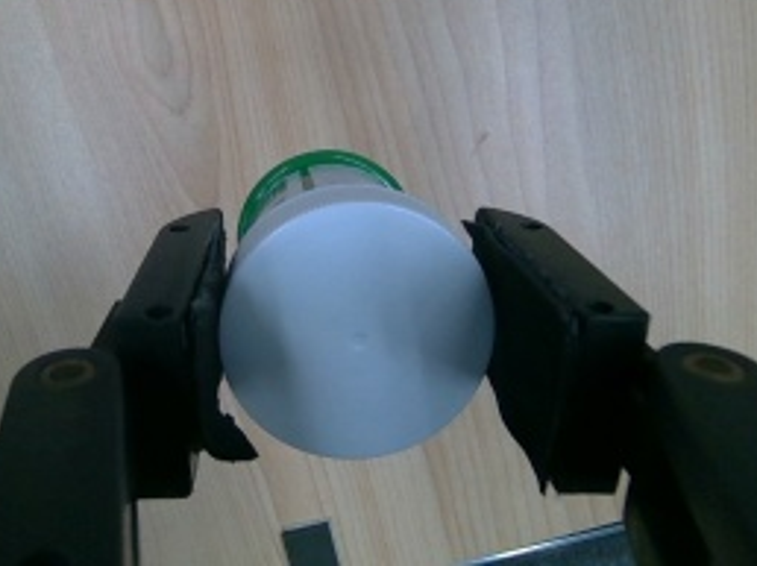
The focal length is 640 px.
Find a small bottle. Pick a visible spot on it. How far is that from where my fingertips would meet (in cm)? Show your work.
Where the fingertips would meet: pixel (345, 251), depth ≈ 11.2 cm
Small bottle: pixel (353, 329), depth ≈ 8.5 cm
Forward = object depth − fingertip depth = 8.5 − 11.2 = -2.7 cm
Right of the fingertips ≈ -0.1 cm
Down from the fingertips ≈ 0.9 cm
Straight-line distance = √(forward² + right² + down²) = √((-2.7)² + (-0.1)² + 0.9²) = 2.8 cm
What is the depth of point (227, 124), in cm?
22.4
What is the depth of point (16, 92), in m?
0.216
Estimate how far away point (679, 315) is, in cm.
25.5
